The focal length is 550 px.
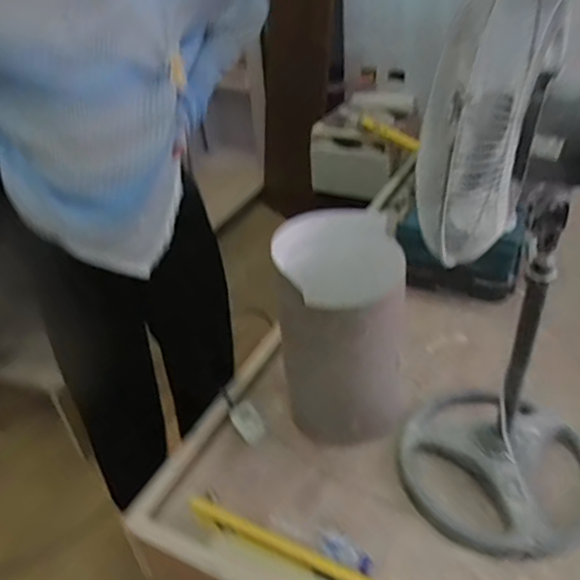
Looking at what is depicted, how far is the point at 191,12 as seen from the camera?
3.194ft

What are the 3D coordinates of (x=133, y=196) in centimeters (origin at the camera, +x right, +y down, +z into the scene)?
(-27.3, -16.2, 96.3)

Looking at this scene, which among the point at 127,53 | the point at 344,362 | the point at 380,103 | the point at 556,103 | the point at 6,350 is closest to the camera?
the point at 556,103

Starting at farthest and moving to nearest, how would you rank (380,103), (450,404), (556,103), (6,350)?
(380,103)
(6,350)
(450,404)
(556,103)

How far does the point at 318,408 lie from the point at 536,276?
47.1cm

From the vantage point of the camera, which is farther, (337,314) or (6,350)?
(6,350)

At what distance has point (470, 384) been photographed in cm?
143.3

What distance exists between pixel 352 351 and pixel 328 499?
310 mm

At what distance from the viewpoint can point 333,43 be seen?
2325 mm

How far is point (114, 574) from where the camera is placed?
142.1cm

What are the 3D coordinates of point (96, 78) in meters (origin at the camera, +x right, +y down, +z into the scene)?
(-0.310, -0.339, 0.884)

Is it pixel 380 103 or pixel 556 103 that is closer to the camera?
pixel 556 103

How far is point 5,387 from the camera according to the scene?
1.693 m

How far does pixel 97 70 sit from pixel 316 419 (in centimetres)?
74.4

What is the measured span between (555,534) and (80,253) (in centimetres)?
99.4

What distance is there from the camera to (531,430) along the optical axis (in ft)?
3.767

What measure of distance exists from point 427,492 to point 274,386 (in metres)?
0.490

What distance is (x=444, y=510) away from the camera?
1074 mm

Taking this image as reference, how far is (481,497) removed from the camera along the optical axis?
3.659 ft

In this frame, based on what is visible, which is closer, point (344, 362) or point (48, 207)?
point (48, 207)

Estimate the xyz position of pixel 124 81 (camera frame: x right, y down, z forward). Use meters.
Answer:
(-0.269, -0.340, 0.900)

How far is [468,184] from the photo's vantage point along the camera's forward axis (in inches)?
37.36

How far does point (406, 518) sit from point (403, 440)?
0.537ft
